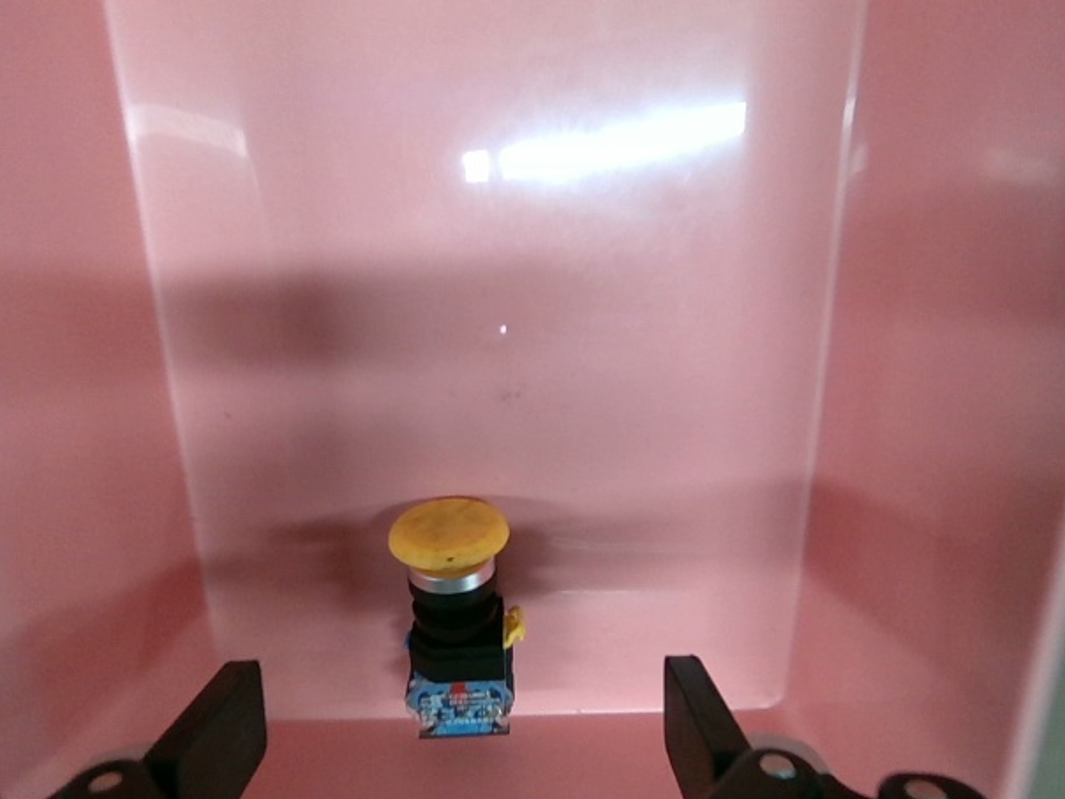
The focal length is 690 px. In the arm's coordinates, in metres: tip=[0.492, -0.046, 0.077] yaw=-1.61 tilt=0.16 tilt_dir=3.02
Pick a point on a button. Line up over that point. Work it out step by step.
Button: at (452, 618)
Going straight down, the gripper lands at: (475, 572)
Offset right in the image ≈ -0.007 m
Offset up in the image ≈ -0.016 m
Image right, in the arm's axes = (cos(yaw), sin(yaw)) = (cos(-1.61), sin(-1.61)) = (-0.039, -0.999)
Image up, in the arm's axes = (-sin(yaw), cos(yaw)) = (0.999, -0.039)
Move = offset right * image right + offset up * image up = -0.007 * (-0.039, -0.999) + (-0.016) * (0.999, -0.039) = (-0.016, 0.008) m
Goal = tip + move = (0.492, -0.046) + (-0.016, 0.008) = (0.476, -0.038) m
Distance to move = sqrt((-0.016)^2 + 0.008^2) = 0.018 m
Already lined up (within 0.02 m)? 0.018 < 0.02, so yes
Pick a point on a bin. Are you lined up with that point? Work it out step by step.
Bin: at (50, 441)
Going straight down, the gripper lands at: (475, 572)
Offset right in the image ≈ -0.110 m
Offset up in the image ≈ 0.051 m
Image right, in the arm's axes = (cos(yaw), sin(yaw)) = (cos(-1.61), sin(-1.61)) = (-0.039, -0.999)
Image up, in the arm's axes = (-sin(yaw), cos(yaw)) = (0.999, -0.039)
Move = offset right * image right + offset up * image up = -0.110 * (-0.039, -0.999) + 0.051 * (0.999, -0.039) = (0.055, 0.108) m
Goal = tip + move = (0.492, -0.046) + (0.055, 0.108) = (0.547, 0.062) m
Distance to move = sqrt(0.055^2 + 0.108^2) = 0.121 m
Lined up (within 0.02 m)? 0.121 >= 0.02, so no
